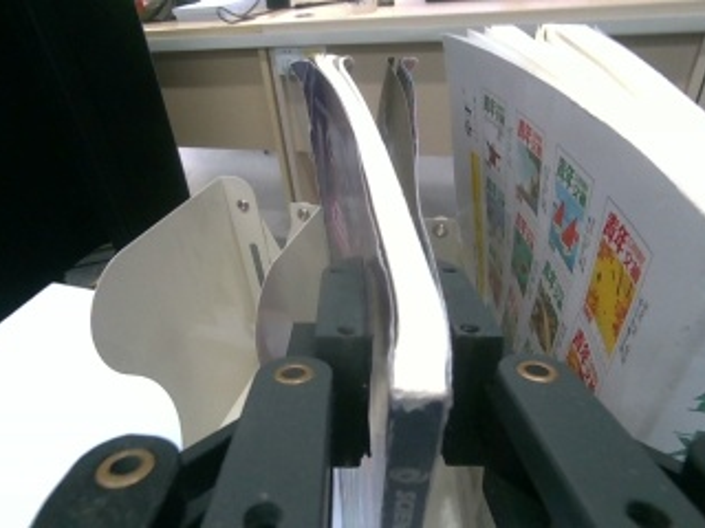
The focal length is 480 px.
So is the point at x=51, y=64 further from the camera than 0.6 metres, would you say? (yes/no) yes
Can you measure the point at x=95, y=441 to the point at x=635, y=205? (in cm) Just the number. 40
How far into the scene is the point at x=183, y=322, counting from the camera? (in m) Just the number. 0.32
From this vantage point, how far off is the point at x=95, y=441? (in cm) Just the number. 36
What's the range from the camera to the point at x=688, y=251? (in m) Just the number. 0.08
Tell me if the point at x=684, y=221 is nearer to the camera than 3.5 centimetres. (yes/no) no
